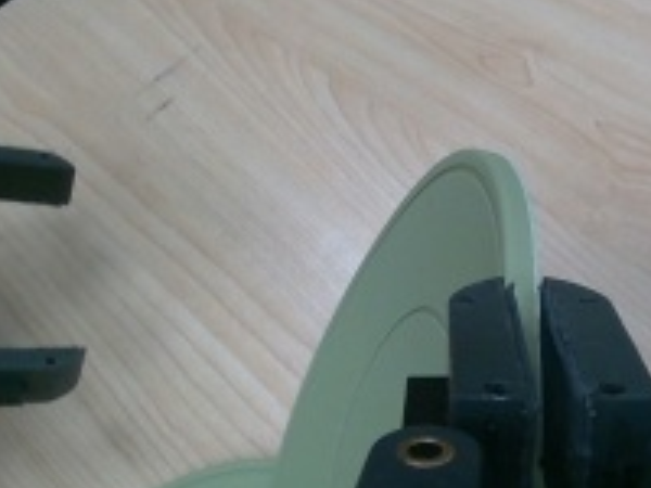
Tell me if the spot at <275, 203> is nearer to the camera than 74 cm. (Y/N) Y.
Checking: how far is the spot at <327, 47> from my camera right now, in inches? About 14.5 in.
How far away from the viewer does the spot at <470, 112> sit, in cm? About 31.3 cm.
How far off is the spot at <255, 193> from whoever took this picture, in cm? About 32.9 cm.
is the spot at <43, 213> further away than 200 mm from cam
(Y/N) Y.
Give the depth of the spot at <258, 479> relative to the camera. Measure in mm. About 251 mm.
